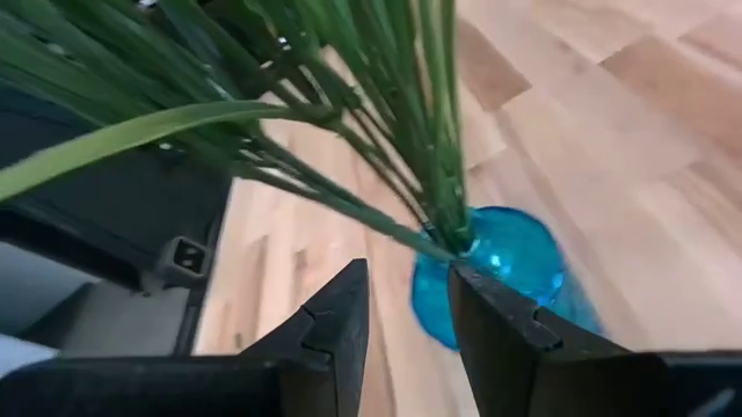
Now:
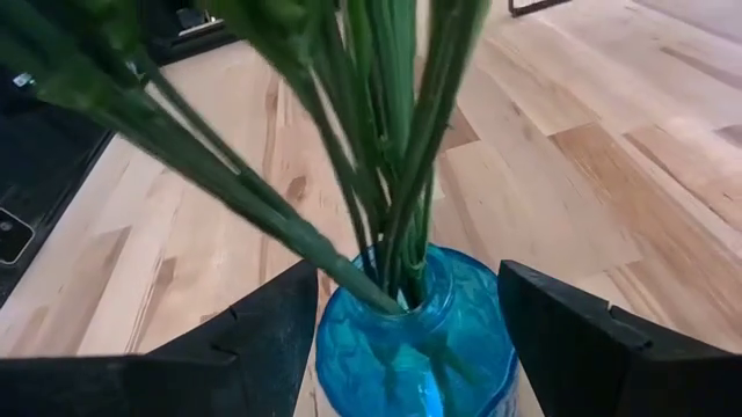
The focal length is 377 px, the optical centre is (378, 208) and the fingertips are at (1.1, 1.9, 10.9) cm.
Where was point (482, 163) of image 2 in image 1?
[537, 109]
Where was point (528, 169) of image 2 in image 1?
[581, 102]
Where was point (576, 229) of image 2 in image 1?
[634, 147]
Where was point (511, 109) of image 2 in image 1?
[559, 48]
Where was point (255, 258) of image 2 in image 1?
[362, 237]
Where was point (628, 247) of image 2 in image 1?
[688, 149]
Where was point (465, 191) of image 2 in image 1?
[523, 138]
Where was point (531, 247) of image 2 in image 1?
[592, 174]
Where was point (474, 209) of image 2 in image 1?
[534, 151]
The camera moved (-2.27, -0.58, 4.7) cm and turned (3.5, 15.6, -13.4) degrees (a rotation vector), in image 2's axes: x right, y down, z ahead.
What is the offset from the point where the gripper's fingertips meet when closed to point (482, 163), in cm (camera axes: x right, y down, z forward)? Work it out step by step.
Match in image 1: (537, 109)
Lens distortion: small
Without the rotation = (537, 109) rotated by (-3.5, -15.6, 13.4) degrees = (440, 164)
Parallax in x = 440 - 482 = -42 px
Pixels from centre = 440 - 378 = 62 px
Depth = (focal length × move right - pixels from centre × move ahead) / parallax = (377 × (-2.27) - 62 × 4.7) / (-42) = (-855.79 - 291.4) / (-42) = -1147.19 / (-42) = 27.3 cm
Right of the camera = (x - centre x) × depth / focal length = (482 - 378) × 27.3 / 377 = 7.5 cm
Down from the camera = (y - centre y) × depth / focal length = (163 - 208) × 27.3 / 377 = -3.3 cm
From the fingertips = (right, down, depth) - fingertips = (7.5, -3.3, 27.3) - (1.1, 1.9, 10.9) = (6.4, -5.2, 16.4) cm
Would the fingertips close on that exact spot? no
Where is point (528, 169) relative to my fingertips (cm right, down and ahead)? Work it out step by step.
Match in image 1: (581, 102)
Lens distortion: small
Without the rotation = (581, 102) rotated by (-3.5, -15.6, 13.4) degrees = (476, 169)
Parallax in x = 476 - 528 = -52 px
Pixels from centre = 476 - 378 = 98 px
Depth = (focal length × move right - pixels from centre × move ahead) / parallax = (377 × (-2.27) - 98 × 4.7) / (-52) = (-855.79 - 460.6) / (-52) = -1316.39 / (-52) = 25.3 cm
Right of the camera = (x - centre x) × depth / focal length = (528 - 378) × 25.3 / 377 = 10.1 cm
Down from the camera = (y - centre y) × depth / focal length = (169 - 208) × 25.3 / 377 = -2.6 cm
From the fingertips = (right, down, depth) - fingertips = (10.1, -2.6, 25.3) - (1.1, 1.9, 10.9) = (9.0, -4.5, 14.4) cm
Would the fingertips close on that exact spot? no
